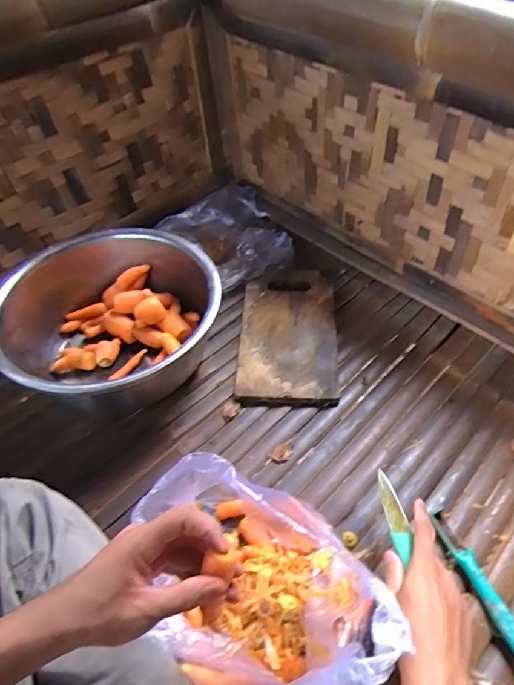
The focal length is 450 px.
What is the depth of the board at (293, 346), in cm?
74.1
